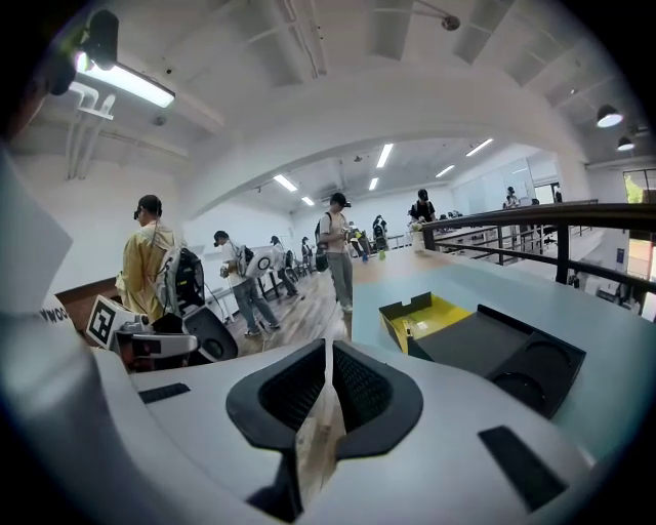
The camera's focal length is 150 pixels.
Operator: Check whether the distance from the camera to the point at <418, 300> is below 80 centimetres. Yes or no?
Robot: yes
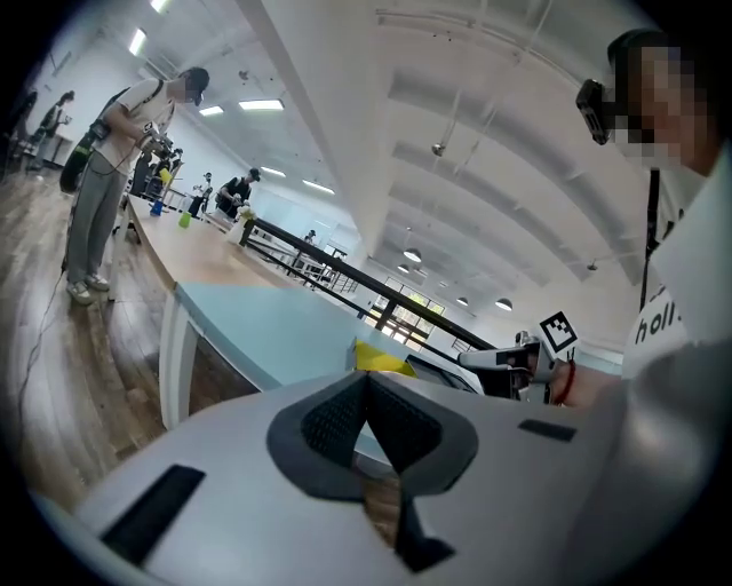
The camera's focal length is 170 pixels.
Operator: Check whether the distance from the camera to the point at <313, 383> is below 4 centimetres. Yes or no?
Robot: no
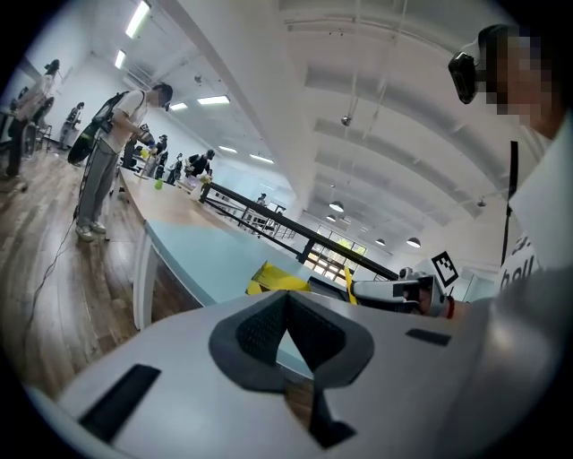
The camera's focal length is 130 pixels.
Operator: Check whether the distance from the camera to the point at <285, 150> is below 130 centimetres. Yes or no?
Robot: no
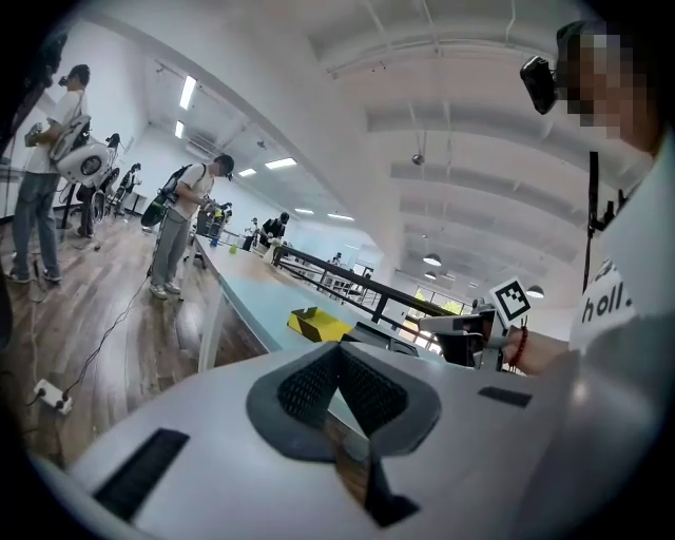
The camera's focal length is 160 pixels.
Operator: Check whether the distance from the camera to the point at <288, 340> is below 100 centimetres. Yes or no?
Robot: yes
